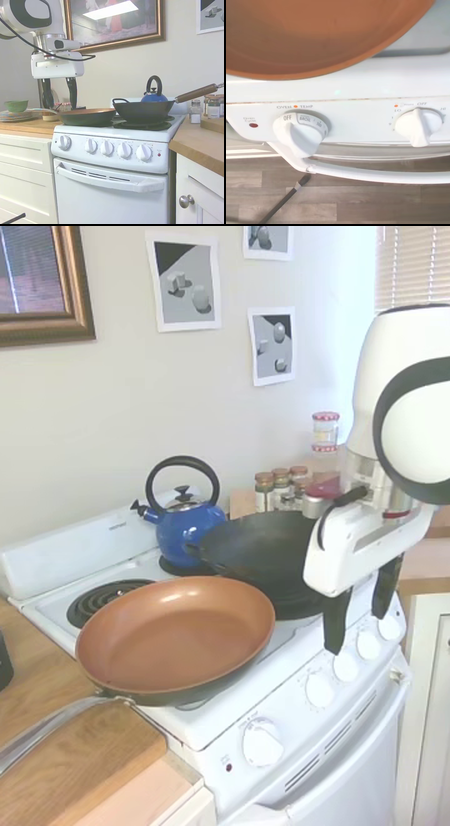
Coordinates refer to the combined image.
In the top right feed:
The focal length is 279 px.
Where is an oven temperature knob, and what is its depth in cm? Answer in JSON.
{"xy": [300, 133], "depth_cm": 30.3}
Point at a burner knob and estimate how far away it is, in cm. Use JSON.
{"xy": [418, 126], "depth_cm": 29.6}
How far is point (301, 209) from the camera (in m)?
1.170
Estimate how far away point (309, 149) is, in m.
0.317
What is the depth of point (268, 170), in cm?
122.5
